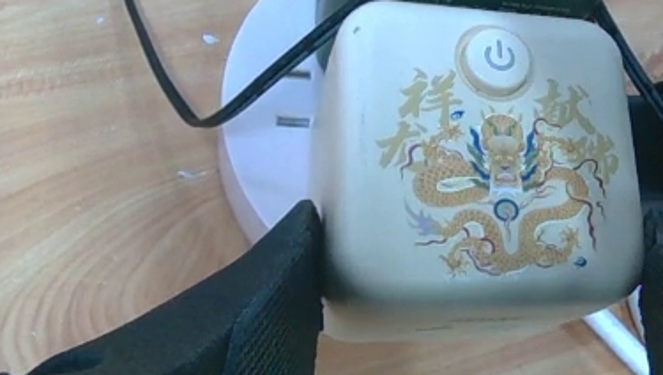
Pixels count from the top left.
How much further away from here is the surface at (209, 52) than the surface at (600, 301)? -> Depth difference is 0.093 m.
Can you estimate how far the surface at (540, 280) is from the surface at (403, 179)? -> About 0.029 m apart.
what depth is the surface at (593, 250) at -> The depth is 0.129 m.
Give the depth of the surface at (469, 329) relative to the camera. -> Around 0.145 m.
How much distance separates the camera from the surface at (388, 177)? -> That's 0.128 m.
Between the surface at (388, 177) and the surface at (469, 329), what's the distance? -> 0.037 m or so.
